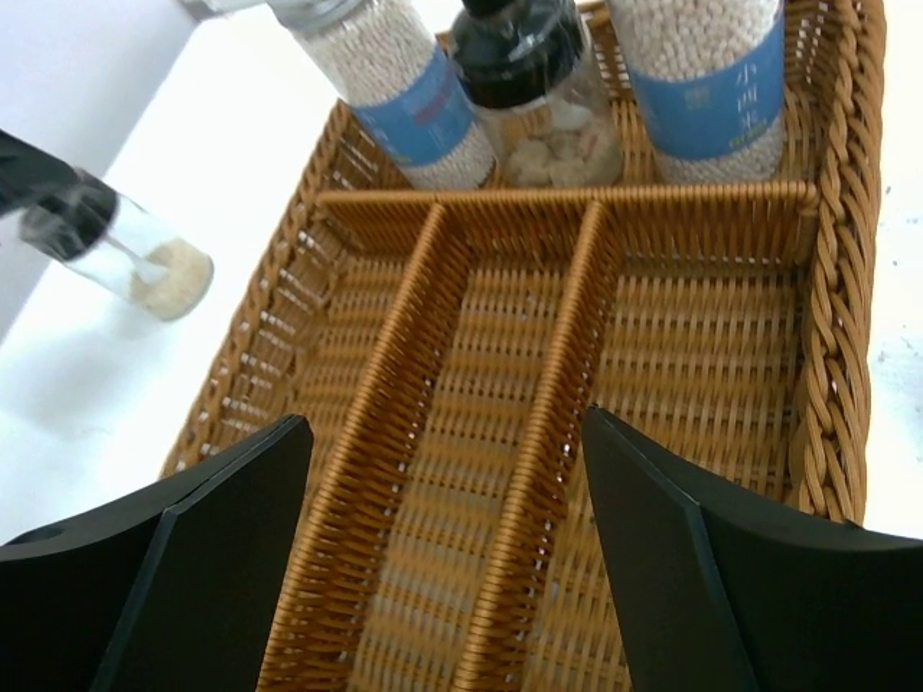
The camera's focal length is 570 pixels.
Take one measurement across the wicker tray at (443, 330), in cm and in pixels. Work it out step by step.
True size ≈ 29.2 cm
Edges: (224, 345), (866, 345)
Size in pixels = 866 - 224 = 642 px
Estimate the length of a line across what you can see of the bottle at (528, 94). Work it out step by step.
True size ≈ 6.0 cm
Edges: (475, 111), (599, 73)
Size in pixels = √((599 - 475)² + (111 - 73)²) = 130 px
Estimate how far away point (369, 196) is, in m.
0.314
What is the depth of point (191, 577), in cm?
8.5
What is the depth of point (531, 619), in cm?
23.2
